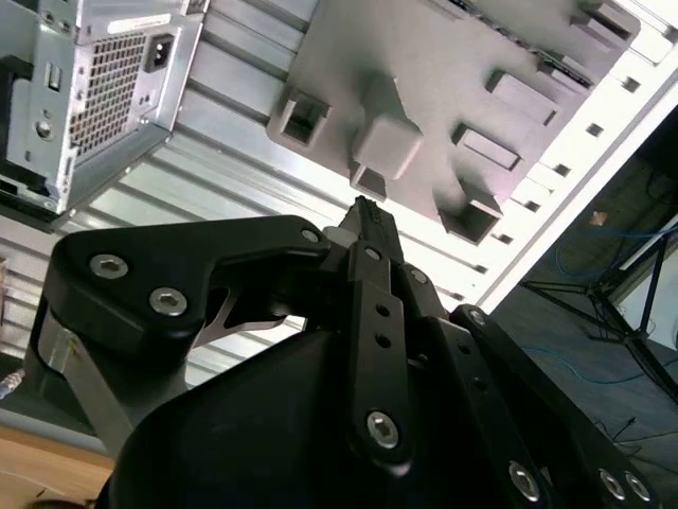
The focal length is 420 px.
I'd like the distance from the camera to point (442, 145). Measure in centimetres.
Maybe 35.2 centimetres.
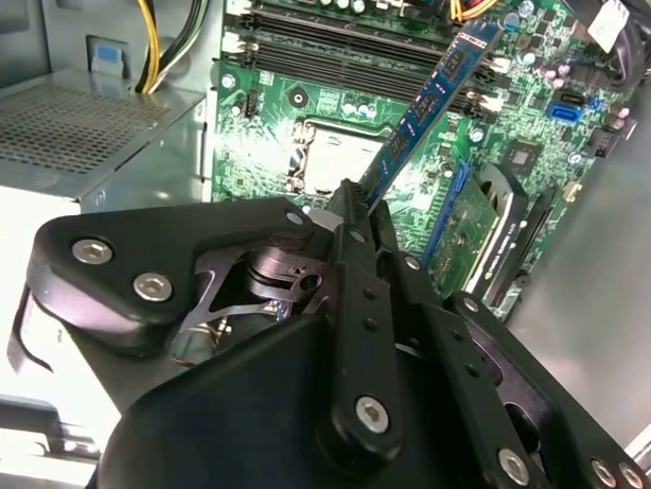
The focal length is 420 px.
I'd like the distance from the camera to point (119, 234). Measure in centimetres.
Maybe 8.1 centimetres.
